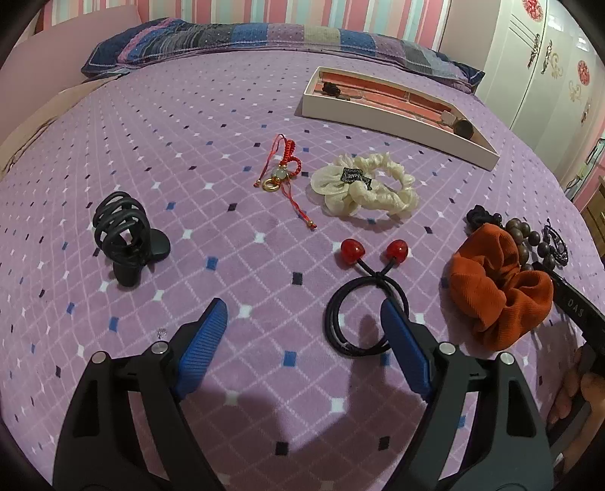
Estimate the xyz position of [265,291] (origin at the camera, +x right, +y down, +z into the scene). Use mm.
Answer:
(-21, 29, 132)

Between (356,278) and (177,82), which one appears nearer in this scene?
(356,278)

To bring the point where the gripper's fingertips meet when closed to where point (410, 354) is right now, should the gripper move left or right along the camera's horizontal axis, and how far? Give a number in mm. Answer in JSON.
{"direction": "right", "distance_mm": 41}

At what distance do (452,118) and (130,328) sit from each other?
526mm

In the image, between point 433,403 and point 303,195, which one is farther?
point 303,195

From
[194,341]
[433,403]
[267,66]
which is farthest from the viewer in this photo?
[267,66]

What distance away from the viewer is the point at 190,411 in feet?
0.276

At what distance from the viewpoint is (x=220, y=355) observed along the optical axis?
0.106 meters

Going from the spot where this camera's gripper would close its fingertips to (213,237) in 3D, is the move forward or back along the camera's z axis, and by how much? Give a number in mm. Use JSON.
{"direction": "forward", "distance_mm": 20}

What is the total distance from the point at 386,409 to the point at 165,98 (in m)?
0.549

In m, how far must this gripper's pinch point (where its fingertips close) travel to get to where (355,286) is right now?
0.034

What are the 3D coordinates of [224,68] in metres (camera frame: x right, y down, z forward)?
(-0.209, -0.464, 0.478)

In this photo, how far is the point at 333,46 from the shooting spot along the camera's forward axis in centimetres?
76.1

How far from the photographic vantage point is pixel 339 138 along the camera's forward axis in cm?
26.4

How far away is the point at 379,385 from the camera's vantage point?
10.3 centimetres

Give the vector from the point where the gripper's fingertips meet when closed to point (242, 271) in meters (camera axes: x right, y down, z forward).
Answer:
(-0.036, -0.016, 0.007)

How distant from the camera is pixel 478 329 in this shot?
0.106 metres

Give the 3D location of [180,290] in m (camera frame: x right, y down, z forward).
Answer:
(-0.072, 0.029, 0.124)

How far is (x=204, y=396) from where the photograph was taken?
0.299 feet

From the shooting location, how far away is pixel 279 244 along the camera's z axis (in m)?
0.152

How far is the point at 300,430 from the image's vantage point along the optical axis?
0.287 ft

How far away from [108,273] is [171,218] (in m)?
0.065

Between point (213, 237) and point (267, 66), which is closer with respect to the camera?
point (213, 237)

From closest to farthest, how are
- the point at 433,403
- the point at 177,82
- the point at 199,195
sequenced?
the point at 433,403, the point at 199,195, the point at 177,82

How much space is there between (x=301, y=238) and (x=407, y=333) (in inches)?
3.76

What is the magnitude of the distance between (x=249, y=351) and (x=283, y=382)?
24 millimetres

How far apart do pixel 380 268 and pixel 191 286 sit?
0.394ft
